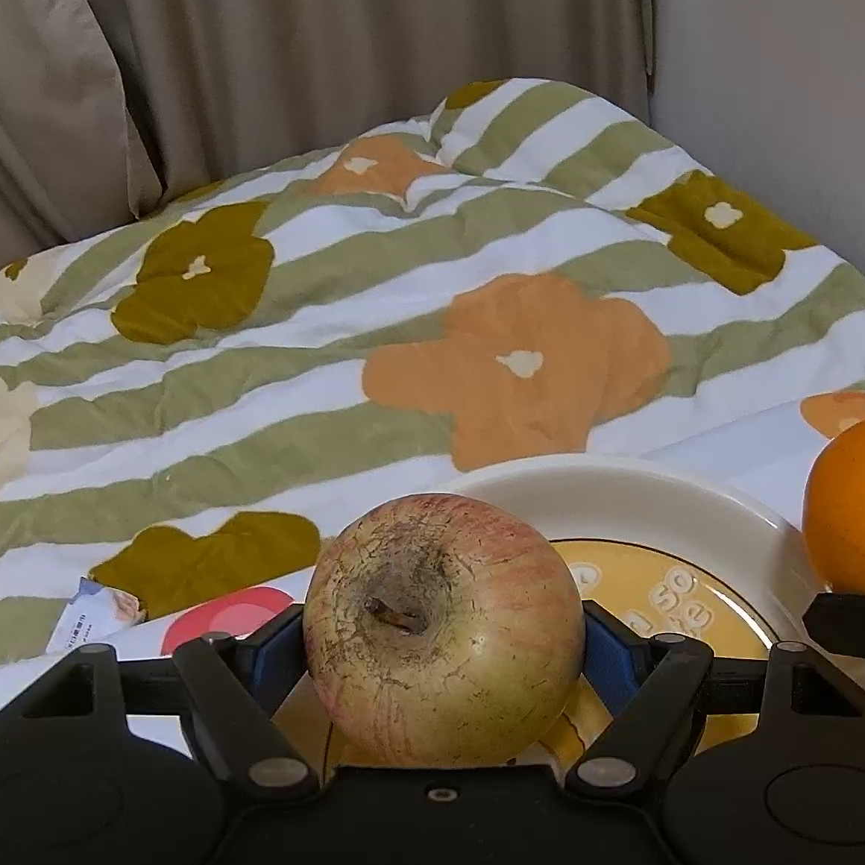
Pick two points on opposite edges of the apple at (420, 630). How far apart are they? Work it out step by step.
True size ≈ 6.5 cm
Edges: (303, 630), (584, 630)
Apparent size = 584 − 303 = 281 px
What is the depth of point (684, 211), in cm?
61.9
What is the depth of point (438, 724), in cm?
10.8
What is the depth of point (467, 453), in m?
0.458
